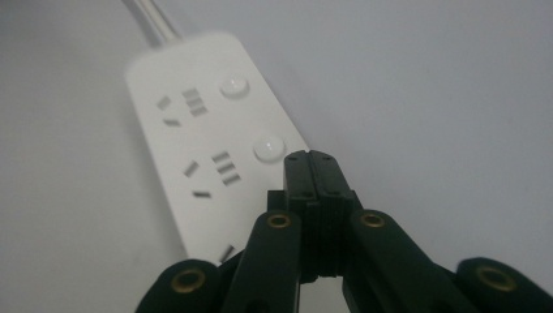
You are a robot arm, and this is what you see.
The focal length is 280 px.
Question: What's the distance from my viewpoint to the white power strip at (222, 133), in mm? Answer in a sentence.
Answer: From where the picture was taken, the white power strip at (222, 133) is about 138 millimeters away.

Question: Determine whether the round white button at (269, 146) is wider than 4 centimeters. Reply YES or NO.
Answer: NO

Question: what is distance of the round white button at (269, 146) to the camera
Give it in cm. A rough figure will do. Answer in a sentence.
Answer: The depth of the round white button at (269, 146) is 13 centimeters.

